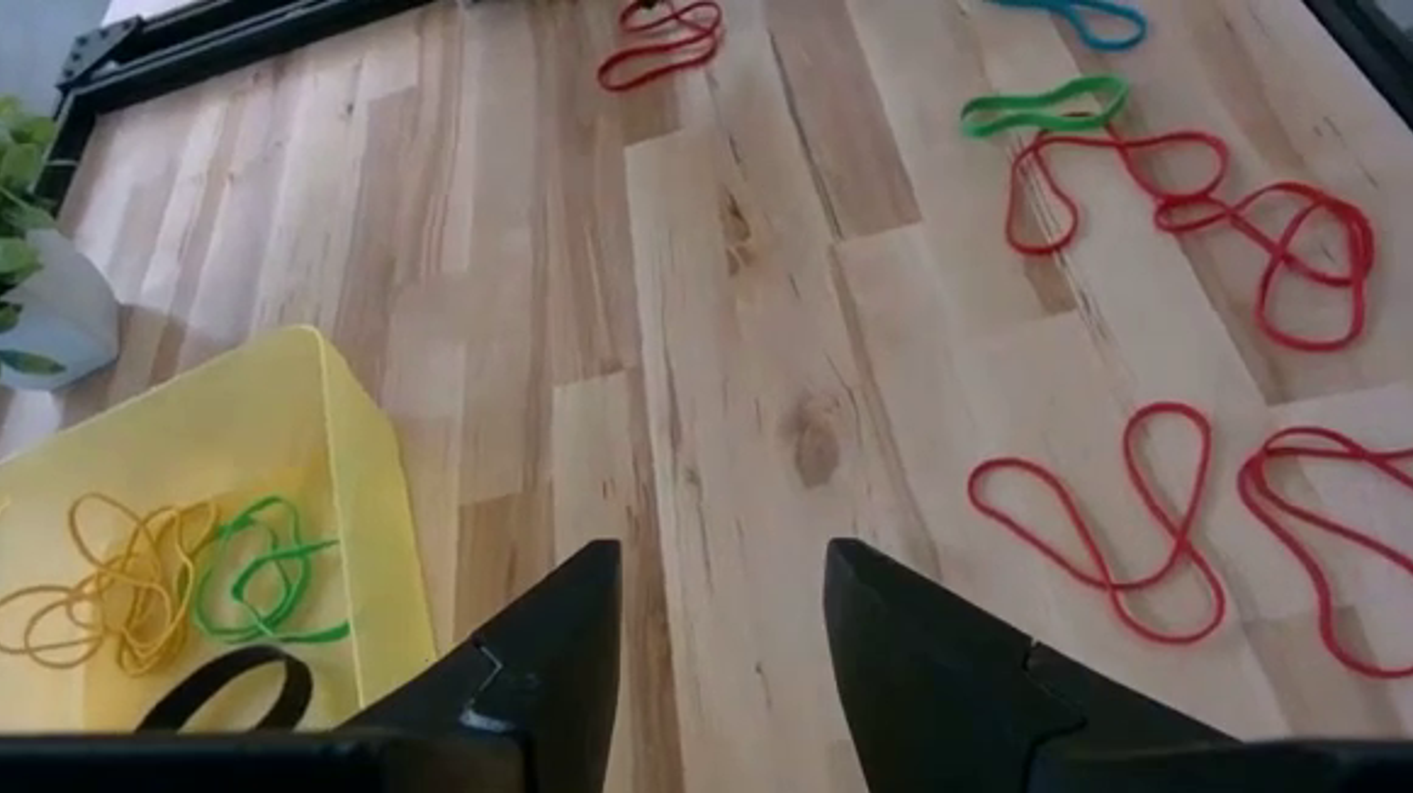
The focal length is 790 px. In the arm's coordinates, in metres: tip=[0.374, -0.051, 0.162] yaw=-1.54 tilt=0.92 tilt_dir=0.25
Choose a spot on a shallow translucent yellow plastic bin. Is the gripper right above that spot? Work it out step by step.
Shallow translucent yellow plastic bin: at (263, 424)
Spot straight below the gripper: (850, 773)
Error right in the image ≈ -0.241 m
Error up in the image ≈ 0.152 m
Image right, in the arm's axes = (cos(yaw), sin(yaw)) = (cos(-1.54), sin(-1.54)) = (0.031, -1.000)
Image up, in the arm's axes = (-sin(yaw), cos(yaw)) = (1.000, 0.031)
Move = error right * image right + error up * image up = -0.241 * (0.031, -1.000) + 0.152 * (1.000, 0.031) = (0.145, 0.246) m
Target = tip + move = (0.374, -0.051) + (0.145, 0.246) = (0.519, 0.195) m
Length of the move = sqrt(0.145^2 + 0.246^2) = 0.286 m
Lined up (within 0.02 m)? 0.286 >= 0.02, so no
